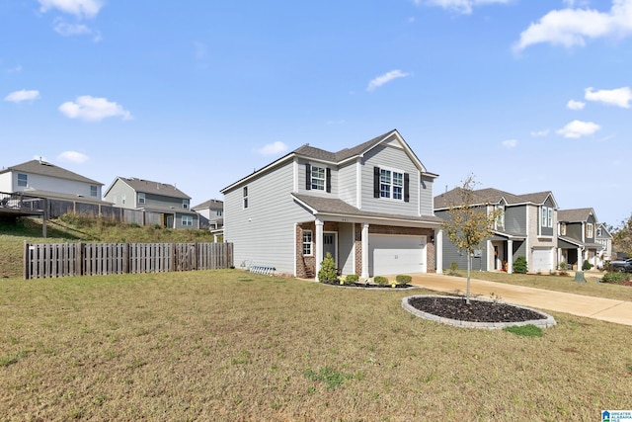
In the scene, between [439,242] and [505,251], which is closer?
[439,242]

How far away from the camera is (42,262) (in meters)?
14.6

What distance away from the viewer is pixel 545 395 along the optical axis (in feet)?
13.2

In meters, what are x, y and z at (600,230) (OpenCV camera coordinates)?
(42.30, 2.93, 47.25)

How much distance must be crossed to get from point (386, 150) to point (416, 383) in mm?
15487

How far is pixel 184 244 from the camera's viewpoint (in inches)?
755

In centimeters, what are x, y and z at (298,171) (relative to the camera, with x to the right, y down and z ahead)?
(-91, -208, 1677)

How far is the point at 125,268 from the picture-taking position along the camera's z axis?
16797 mm

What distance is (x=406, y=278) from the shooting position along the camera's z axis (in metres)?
13.5

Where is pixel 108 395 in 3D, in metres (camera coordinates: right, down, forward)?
(-2.49, 2.21, 3.80)

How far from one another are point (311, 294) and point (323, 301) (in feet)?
4.85

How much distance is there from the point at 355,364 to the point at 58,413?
12.1ft

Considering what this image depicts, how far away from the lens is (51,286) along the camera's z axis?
12.0 m

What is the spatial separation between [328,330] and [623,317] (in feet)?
27.4

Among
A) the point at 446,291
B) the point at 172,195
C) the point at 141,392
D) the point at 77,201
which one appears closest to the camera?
the point at 141,392

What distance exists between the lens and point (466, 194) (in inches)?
370

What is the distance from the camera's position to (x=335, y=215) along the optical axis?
595 inches

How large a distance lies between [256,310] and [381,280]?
22.1 ft

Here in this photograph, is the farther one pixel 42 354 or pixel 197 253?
pixel 197 253

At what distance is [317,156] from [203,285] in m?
8.94

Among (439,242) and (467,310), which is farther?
(439,242)

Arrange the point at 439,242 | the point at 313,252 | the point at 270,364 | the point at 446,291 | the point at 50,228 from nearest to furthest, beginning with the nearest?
1. the point at 270,364
2. the point at 446,291
3. the point at 313,252
4. the point at 439,242
5. the point at 50,228

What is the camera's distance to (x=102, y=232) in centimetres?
2827
